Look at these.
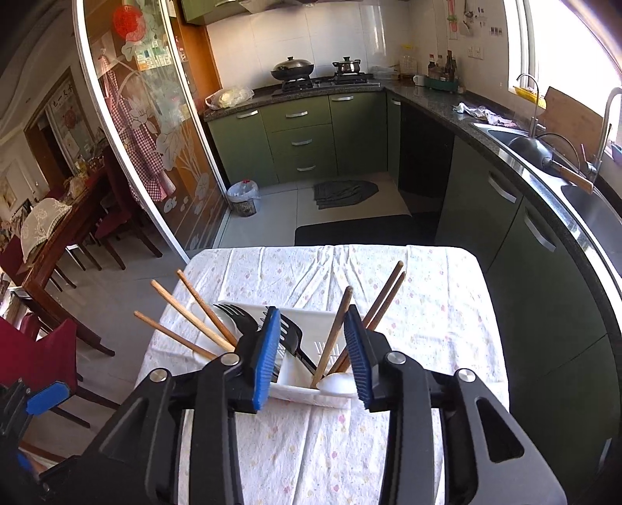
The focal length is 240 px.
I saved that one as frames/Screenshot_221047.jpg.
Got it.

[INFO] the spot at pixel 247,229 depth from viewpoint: 1.71 metres
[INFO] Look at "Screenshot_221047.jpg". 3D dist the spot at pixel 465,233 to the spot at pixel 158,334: 1.00 metres
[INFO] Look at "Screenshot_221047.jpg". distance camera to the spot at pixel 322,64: 1.56 metres
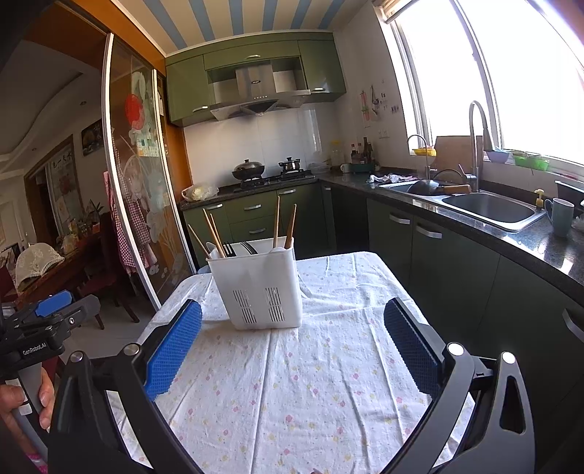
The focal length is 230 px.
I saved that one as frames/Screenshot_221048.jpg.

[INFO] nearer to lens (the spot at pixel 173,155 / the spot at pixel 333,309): the spot at pixel 333,309
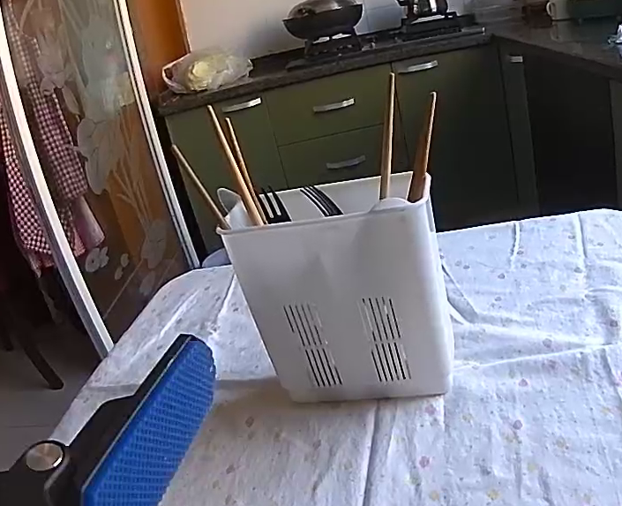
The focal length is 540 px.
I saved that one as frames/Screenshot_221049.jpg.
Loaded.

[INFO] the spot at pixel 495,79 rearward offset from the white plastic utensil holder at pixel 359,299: 1.48 metres
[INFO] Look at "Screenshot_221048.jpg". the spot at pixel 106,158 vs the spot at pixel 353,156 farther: the spot at pixel 353,156
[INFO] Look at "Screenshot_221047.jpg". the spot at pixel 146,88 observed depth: 0.78 metres
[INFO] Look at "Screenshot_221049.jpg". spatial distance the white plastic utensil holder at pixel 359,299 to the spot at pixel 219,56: 1.85 metres
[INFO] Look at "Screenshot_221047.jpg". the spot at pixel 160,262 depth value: 1.63 metres
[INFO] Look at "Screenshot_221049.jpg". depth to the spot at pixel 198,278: 0.71 metres
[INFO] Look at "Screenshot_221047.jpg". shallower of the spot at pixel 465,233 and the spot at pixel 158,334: the spot at pixel 158,334
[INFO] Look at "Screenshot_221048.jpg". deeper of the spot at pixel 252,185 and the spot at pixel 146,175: the spot at pixel 252,185
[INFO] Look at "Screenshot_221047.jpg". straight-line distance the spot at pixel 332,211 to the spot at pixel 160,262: 1.38 metres
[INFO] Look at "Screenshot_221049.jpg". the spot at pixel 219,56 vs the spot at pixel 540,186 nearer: the spot at pixel 540,186
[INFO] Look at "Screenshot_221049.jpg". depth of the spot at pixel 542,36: 1.48 metres
